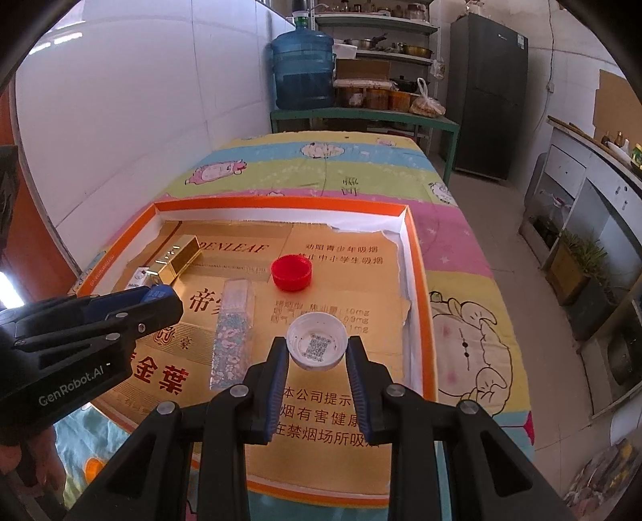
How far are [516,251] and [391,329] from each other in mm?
1341

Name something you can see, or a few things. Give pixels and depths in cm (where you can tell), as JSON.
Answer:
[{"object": "dark fridge", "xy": [487, 91]}, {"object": "cartoon-print cloth", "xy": [321, 168], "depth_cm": 36.3}, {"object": "white bottle cap", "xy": [317, 346], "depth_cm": 11.9}, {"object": "blue water jug", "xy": [302, 72]}]

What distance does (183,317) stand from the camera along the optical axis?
17.0 cm

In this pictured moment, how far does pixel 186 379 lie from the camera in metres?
0.137

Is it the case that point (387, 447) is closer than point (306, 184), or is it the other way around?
point (387, 447)

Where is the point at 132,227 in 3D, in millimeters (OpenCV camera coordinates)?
(-215, -61, 221)

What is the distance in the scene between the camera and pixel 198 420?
0.065m

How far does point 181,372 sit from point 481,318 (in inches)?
8.86

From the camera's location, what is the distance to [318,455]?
0.355 feet

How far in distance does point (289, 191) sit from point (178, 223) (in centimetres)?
14.9

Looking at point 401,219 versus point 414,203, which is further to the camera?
point 414,203

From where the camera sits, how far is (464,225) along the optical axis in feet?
0.823

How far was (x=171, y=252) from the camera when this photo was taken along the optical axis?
0.197 m

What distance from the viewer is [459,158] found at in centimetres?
159.0

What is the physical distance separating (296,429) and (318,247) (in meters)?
0.153

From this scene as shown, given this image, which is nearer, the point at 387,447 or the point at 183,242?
the point at 387,447

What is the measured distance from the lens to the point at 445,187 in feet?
1.069

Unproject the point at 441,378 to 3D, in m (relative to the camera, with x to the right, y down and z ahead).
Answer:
(0.080, 0.063, 0.135)
